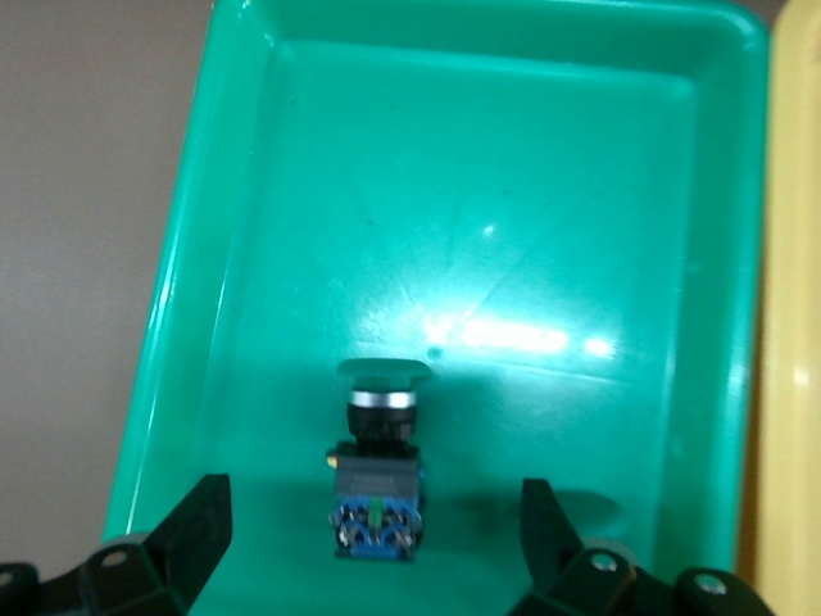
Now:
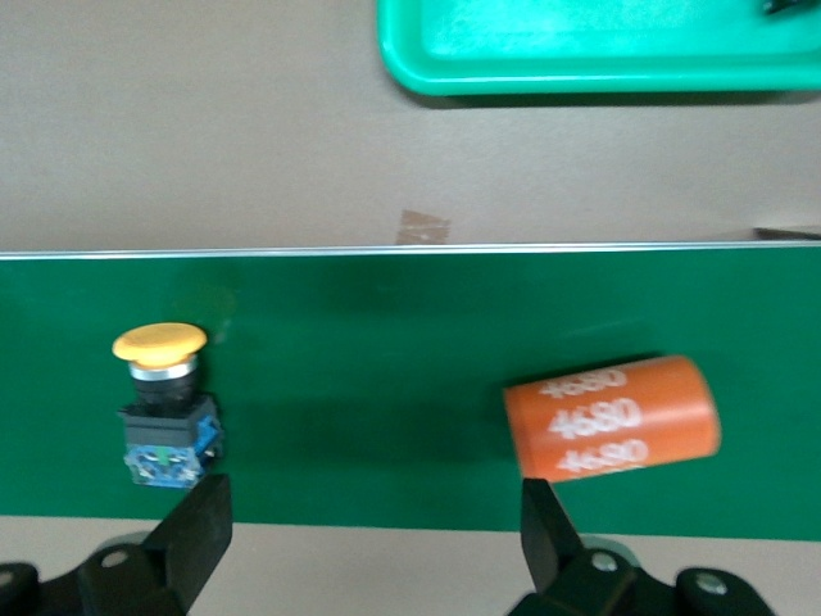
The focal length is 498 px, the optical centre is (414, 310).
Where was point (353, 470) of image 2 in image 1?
out of view
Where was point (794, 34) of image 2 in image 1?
out of view
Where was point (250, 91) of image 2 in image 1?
out of view
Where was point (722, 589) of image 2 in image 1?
on the gripper
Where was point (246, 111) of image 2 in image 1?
out of view
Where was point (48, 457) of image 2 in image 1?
out of view
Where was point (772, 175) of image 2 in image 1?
out of view
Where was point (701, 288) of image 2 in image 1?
out of view
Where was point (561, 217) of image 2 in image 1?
out of view
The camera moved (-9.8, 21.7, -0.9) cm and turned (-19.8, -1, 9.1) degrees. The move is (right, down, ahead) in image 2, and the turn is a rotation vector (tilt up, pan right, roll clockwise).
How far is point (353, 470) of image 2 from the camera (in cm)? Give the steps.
In image 1: out of view, so can't triangulate
Depth by eye ≈ 25.7 cm
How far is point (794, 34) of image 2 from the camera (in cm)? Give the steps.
In image 1: out of view, so can't triangulate
Depth by eye ≈ 25.3 cm
